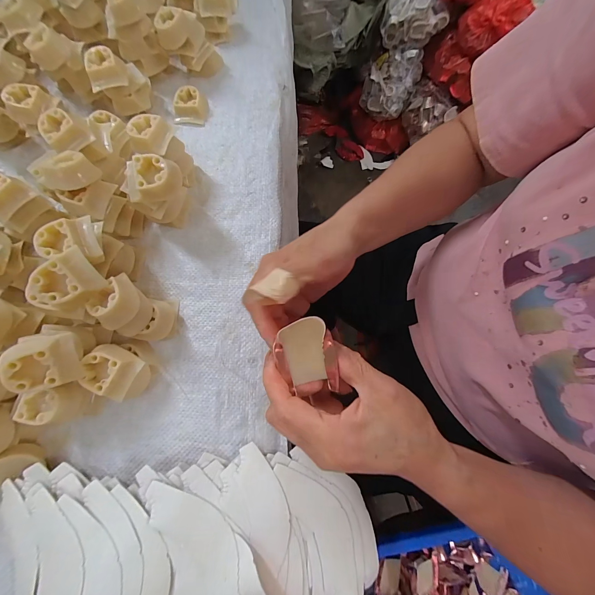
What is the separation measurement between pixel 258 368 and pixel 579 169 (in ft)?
0.90

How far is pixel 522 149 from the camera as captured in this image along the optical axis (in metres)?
0.22

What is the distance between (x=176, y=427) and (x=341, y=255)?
0.705 feet

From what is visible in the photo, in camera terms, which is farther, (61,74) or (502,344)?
(61,74)

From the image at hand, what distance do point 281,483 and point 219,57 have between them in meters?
0.49

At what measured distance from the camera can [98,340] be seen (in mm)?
249

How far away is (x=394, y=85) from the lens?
98.6cm

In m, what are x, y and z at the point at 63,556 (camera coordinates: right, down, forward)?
(-0.175, 0.194, 0.205)

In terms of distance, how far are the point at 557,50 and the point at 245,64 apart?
0.33 m

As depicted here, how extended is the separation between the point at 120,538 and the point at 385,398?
0.751 ft

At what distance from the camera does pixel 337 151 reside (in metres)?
1.15

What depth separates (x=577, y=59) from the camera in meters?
0.17

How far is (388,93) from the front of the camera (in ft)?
3.26

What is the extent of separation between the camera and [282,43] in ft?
1.21

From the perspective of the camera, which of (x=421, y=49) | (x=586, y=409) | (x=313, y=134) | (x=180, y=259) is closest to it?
(x=586, y=409)

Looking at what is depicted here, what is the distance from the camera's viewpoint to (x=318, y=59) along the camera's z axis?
91.7cm

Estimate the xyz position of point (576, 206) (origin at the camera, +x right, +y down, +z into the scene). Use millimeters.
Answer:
(172, -56, 168)

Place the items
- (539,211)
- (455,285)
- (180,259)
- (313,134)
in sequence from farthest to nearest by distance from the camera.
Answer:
(313,134) > (180,259) > (455,285) > (539,211)

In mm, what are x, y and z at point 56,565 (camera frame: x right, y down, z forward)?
(-180, 200, 204)

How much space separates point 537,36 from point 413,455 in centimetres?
30.8

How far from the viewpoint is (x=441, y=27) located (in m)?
0.90

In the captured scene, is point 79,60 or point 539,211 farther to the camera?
point 79,60

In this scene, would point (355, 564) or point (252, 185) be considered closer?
point (355, 564)
